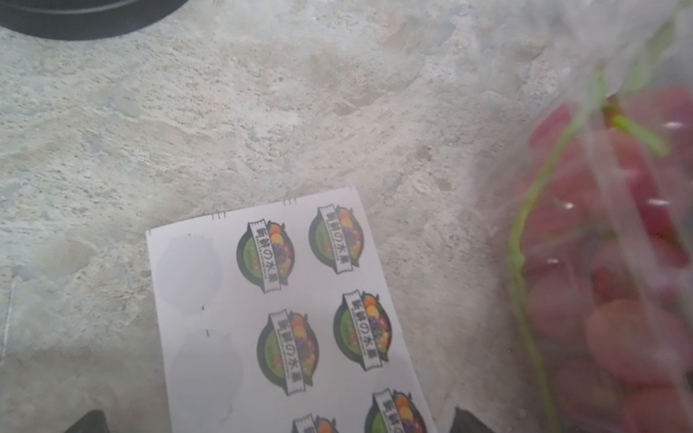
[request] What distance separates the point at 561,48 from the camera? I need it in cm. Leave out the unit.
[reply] 17.8
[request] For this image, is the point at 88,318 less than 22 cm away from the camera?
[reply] Yes.
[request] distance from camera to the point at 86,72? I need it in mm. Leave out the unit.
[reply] 115
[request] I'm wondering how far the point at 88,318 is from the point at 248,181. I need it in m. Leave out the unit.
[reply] 0.064
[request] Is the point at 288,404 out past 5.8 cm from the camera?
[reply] Yes.
